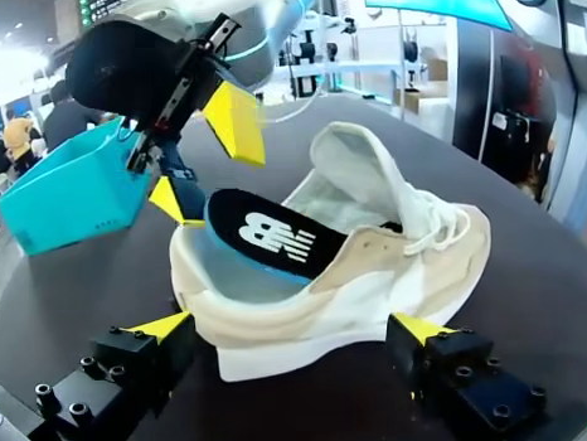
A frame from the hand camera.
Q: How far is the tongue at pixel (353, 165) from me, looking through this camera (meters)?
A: Along the camera's viewing axis, the tongue at pixel (353, 165) is 0.16 m out.
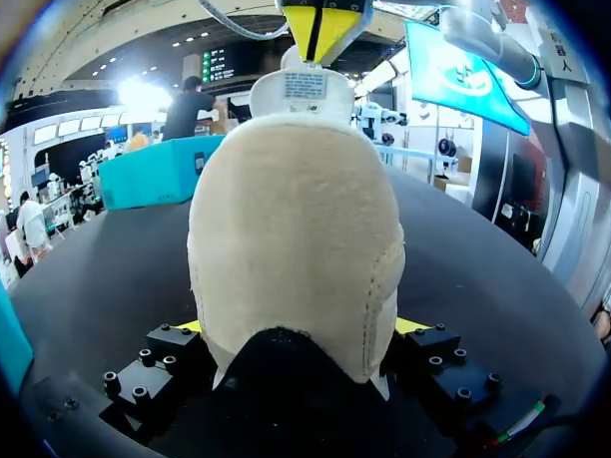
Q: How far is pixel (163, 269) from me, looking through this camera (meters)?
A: Along the camera's viewing axis, pixel (163, 269) is 0.19 m out.
